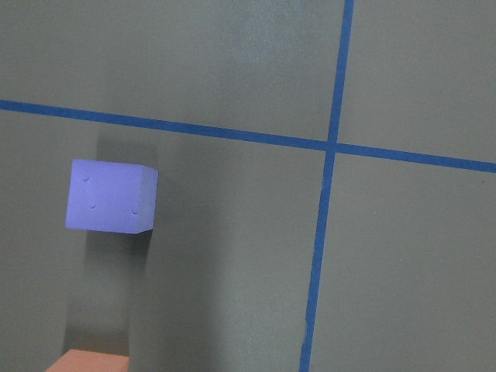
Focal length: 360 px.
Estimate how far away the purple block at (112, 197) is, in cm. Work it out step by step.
Physical size ≈ 7.6 cm
Opposite edges: (69, 193), (154, 201)
Size in the image = √((154 - 69)² + (201 - 193)²) = 85 px
Distance = focal length × physical size / size in the image = 360 × 7.6 / 85 = 32.2 cm
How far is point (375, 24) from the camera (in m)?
0.38
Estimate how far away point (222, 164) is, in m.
0.37
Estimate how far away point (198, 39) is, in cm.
37.6
